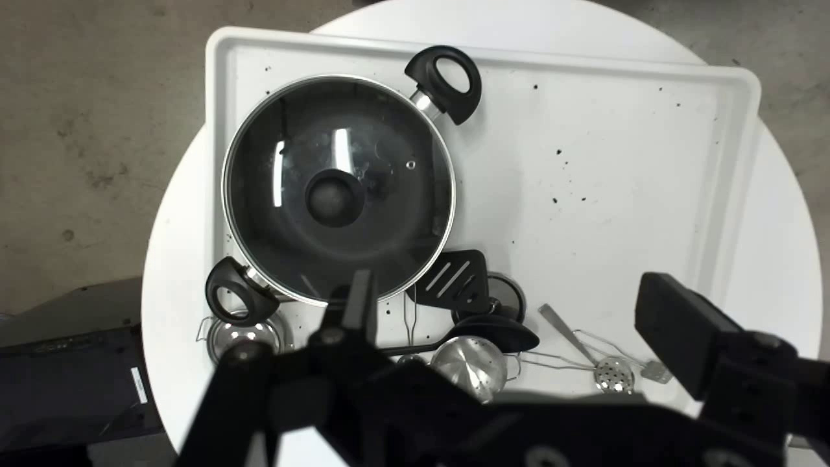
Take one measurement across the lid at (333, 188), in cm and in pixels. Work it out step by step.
Actual size ~ 24.4 cm
Edge pixels: (223, 200), (452, 177)
Size in pixels = sqrt((452 - 223)**2 + (200 - 177)**2) = 230 px
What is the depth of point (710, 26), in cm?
128.6
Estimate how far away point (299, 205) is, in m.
0.57
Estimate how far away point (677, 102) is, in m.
0.57
